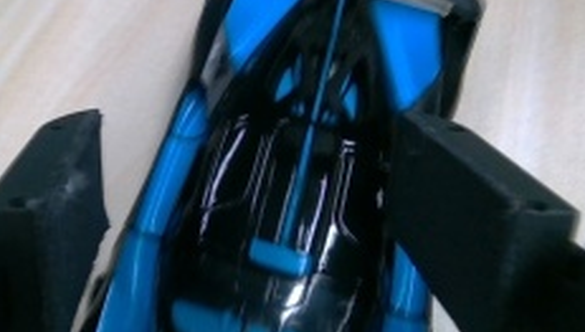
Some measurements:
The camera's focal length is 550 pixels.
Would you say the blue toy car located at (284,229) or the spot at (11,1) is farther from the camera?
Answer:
the spot at (11,1)
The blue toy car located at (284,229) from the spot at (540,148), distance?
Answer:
0.096m
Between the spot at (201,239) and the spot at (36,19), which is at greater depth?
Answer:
the spot at (36,19)
